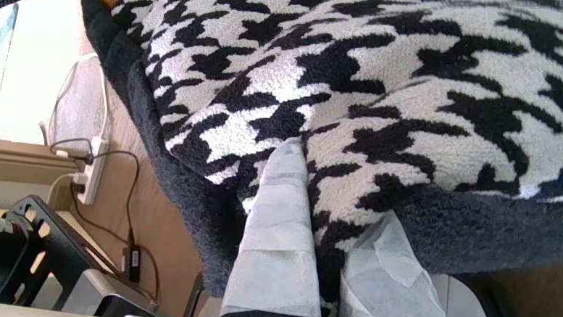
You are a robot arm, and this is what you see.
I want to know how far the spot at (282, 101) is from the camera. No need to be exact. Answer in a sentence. Along the camera's viewing axis, the spot at (282, 101) is 15 centimetres out.
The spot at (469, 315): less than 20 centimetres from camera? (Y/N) N
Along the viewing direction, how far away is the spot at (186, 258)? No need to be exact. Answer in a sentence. The spot at (186, 258) sits 101 centimetres from the camera.
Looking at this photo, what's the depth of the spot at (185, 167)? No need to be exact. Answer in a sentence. The depth of the spot at (185, 167) is 17 centimetres.
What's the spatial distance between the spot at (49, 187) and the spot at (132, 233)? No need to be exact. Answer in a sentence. The spot at (49, 187) and the spot at (132, 233) are 30 centimetres apart.
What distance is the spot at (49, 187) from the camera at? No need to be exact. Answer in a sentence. The distance between the lens and the spot at (49, 187) is 125 centimetres.
